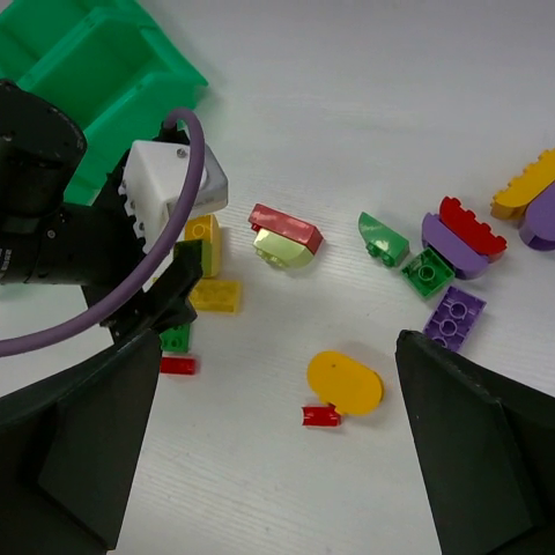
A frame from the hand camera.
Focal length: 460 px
Left/right direction to push the yellow brick at x=214, y=295 to the green brick at x=427, y=272: right.
With the green brick at x=427, y=272 as the reference, the yellow rounded lego at x=342, y=382 lies to the left in the picture.
Sliding the yellow rounded lego at x=342, y=382 over to the yellow brick at x=214, y=295 would move it in the image in this vertical direction: up.
Vertical direction of the green brick at x=427, y=272 from the yellow rounded lego at x=342, y=382 in the frame: up
